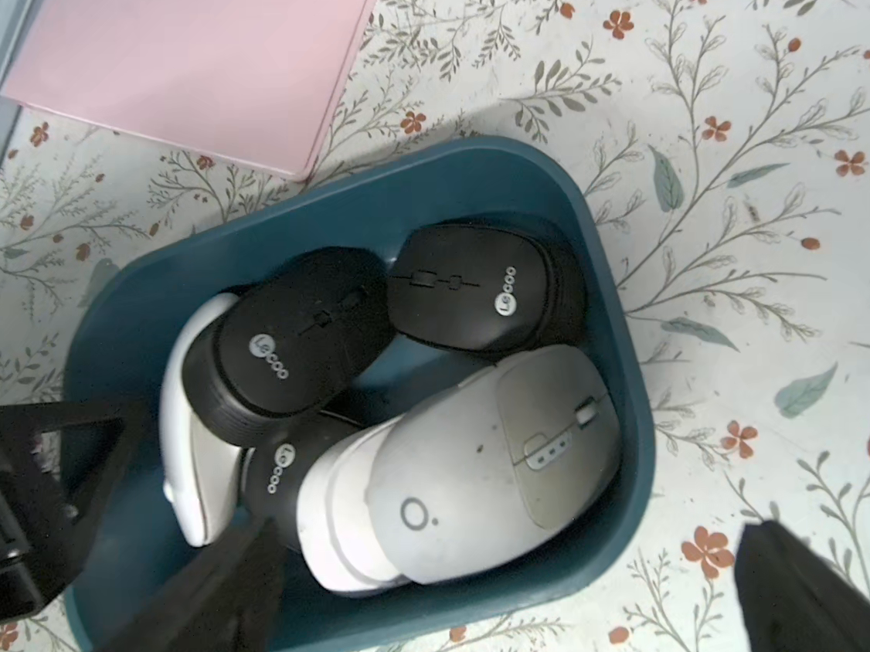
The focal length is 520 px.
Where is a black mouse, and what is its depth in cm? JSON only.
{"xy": [486, 290], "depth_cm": 22.6}
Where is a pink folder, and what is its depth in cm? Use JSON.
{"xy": [192, 39], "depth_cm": 34.5}
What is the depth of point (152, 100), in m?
0.340
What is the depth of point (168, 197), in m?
0.330
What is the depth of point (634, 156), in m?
0.273
